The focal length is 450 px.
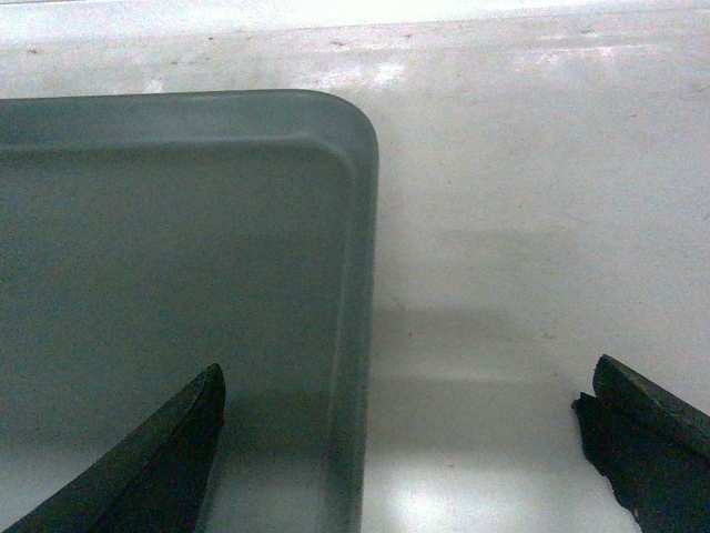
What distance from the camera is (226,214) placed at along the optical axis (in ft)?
0.483

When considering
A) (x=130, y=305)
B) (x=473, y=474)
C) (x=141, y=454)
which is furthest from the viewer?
(x=130, y=305)

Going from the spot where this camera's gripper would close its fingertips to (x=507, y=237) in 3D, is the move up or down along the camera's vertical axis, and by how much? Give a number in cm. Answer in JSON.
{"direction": "up", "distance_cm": 3.4}

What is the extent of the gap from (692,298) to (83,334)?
0.169m

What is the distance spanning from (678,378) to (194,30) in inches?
10.08

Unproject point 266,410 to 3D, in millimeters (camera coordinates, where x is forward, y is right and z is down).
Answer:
(105, -23, 32)

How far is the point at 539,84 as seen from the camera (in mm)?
182

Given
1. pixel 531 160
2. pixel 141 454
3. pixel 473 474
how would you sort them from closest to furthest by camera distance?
pixel 141 454 < pixel 473 474 < pixel 531 160

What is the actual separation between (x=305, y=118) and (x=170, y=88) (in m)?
0.086

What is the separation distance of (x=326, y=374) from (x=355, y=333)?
0.51 inches

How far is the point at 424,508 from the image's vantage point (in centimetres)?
9.4

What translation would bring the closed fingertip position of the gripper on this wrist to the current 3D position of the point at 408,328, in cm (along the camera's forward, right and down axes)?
(1.9, 0.3, -0.8)

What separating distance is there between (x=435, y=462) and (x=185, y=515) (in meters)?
0.052

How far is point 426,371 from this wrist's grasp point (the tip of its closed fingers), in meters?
0.014

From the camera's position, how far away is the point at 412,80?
0.628 ft

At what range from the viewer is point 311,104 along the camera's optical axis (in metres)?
0.161

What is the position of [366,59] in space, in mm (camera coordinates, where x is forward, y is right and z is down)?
(204, 2, -99)

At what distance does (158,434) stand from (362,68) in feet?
0.582

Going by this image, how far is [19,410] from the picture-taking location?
11.1 centimetres

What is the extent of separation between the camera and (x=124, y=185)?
16.1 centimetres

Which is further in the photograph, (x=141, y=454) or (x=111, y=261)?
(x=111, y=261)

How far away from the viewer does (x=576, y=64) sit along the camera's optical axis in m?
0.188

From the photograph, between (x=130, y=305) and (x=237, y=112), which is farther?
(x=237, y=112)

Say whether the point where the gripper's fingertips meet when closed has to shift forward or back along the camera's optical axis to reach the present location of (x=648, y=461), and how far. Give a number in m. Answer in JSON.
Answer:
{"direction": "back", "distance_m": 0.021}

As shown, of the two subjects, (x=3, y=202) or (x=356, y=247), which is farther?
(x=3, y=202)

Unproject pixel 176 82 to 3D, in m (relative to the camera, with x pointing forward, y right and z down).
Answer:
(0.207, -0.088, -0.090)

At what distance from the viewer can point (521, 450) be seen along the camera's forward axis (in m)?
0.100
